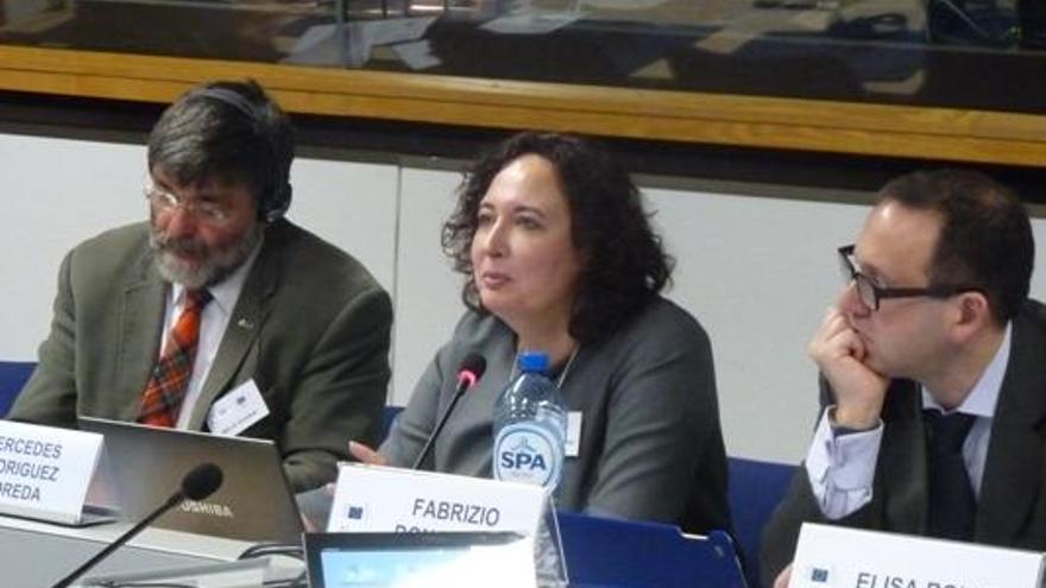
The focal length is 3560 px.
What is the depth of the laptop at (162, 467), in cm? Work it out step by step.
Edges: (87, 497), (302, 525)
Physical size parallel to the image plane ≈ 29.8 cm
Apparent size = √((302 − 87)² + (525 − 497)²) = 217 px
Distance from the camera = focal length × physical size ÷ apparent size = 3560 × 29.8 ÷ 217 = 488.9 cm
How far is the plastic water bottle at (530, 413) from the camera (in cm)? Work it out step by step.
Edges: (534, 351), (526, 483)
Physical size parallel to the image plane ≈ 19.7 cm
Apparent size = √((534 − 526)² + (483 − 351)²) = 132 px
Distance from the camera = focal length × physical size ÷ apparent size = 3560 × 19.7 ÷ 132 = 531.3 cm
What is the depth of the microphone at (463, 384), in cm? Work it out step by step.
Edges: (480, 354), (415, 468)
Physical size parallel to the image plane ≈ 19.0 cm
Apparent size = √((480 − 415)² + (468 − 354)²) = 131 px
Distance from the camera = focal length × physical size ÷ apparent size = 3560 × 19.0 ÷ 131 = 516.3 cm
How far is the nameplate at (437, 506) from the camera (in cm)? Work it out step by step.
Edges: (333, 496), (547, 503)
Physical size parallel to the image plane ≈ 26.8 cm
Apparent size = √((547 − 333)² + (503 − 496)²) = 214 px
Distance from the camera = focal length × physical size ÷ apparent size = 3560 × 26.8 ÷ 214 = 445.8 cm
